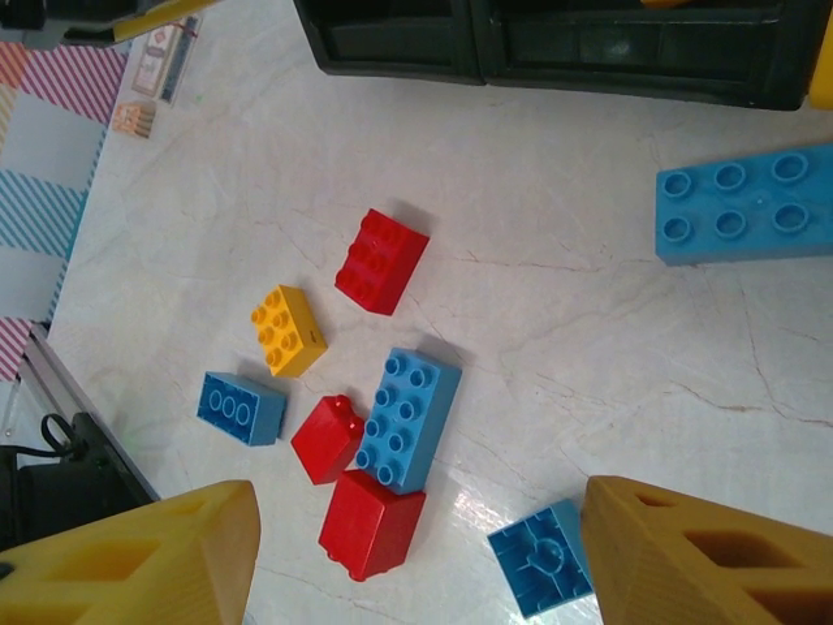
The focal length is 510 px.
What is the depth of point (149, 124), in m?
0.504
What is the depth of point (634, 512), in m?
0.074
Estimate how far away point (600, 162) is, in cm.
22.0
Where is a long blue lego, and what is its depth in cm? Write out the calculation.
Position in the image: (414, 396)
Opposite edges: (384, 485), (427, 356)
Apparent span = sqrt((427 - 384)^2 + (485 - 356)^2) = 136 px
True span ≈ 6.4 cm
Depth = focal length * true span / apparent span = 510 * 6.4 / 136 = 24.0 cm
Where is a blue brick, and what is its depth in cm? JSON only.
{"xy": [539, 552], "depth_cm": 20.1}
